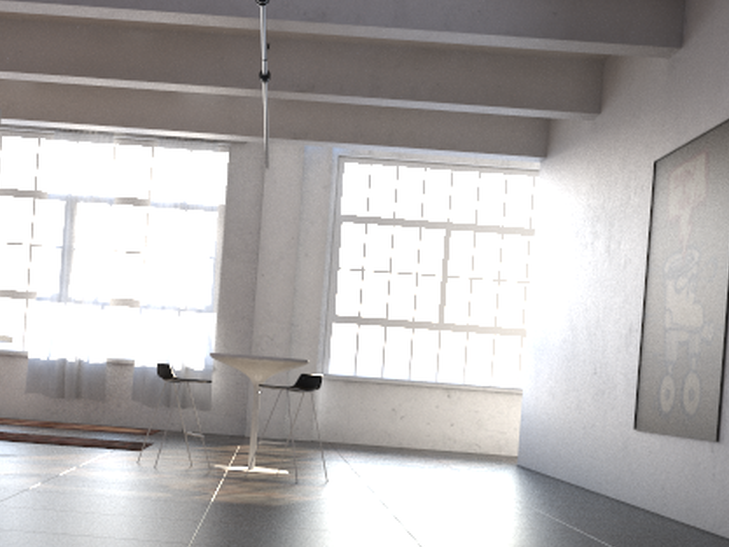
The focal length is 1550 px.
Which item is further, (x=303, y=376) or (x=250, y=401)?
(x=250, y=401)

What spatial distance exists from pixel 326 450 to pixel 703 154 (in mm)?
7775

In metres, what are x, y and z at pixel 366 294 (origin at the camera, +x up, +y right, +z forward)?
(-0.28, 0.01, 20.50)

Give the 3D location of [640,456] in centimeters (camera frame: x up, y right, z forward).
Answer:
(-142, 212, 1204)

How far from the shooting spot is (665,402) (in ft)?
37.5

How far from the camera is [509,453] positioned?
2035 cm

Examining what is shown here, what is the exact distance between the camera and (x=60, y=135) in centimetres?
2011

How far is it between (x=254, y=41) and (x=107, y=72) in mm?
1412

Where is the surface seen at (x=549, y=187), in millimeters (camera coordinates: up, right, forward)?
(925, 2011, 17265)

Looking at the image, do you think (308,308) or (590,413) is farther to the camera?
(308,308)

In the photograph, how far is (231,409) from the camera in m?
20.0

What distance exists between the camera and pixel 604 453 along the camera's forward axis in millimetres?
13335

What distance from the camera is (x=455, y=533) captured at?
27.7 feet

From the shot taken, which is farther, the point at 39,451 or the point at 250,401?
the point at 250,401

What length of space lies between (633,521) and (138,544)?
466cm

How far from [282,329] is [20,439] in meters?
5.97

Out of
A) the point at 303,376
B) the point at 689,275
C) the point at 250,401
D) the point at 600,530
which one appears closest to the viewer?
the point at 600,530

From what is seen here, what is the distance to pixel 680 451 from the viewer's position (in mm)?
10900

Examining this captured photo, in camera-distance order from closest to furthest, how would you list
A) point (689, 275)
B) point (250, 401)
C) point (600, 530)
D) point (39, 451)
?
point (600, 530)
point (689, 275)
point (39, 451)
point (250, 401)

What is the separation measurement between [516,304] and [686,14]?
29.5ft

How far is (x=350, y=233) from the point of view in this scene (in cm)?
2054

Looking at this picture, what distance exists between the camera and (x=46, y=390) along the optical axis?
1962 cm

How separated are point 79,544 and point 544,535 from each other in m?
3.21
